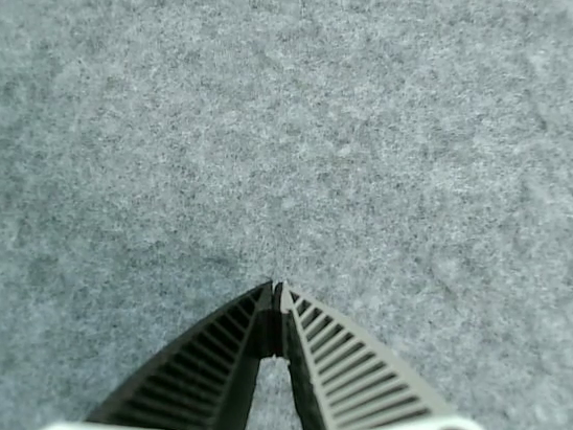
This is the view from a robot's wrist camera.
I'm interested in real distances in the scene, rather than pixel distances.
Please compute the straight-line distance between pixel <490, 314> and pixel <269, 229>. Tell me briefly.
It's about 7.6 centimetres.
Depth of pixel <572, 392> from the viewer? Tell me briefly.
Around 14.8 centimetres.
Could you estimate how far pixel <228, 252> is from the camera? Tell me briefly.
About 15.0 centimetres from the camera.
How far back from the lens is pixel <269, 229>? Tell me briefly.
Looks like 15.2 centimetres.
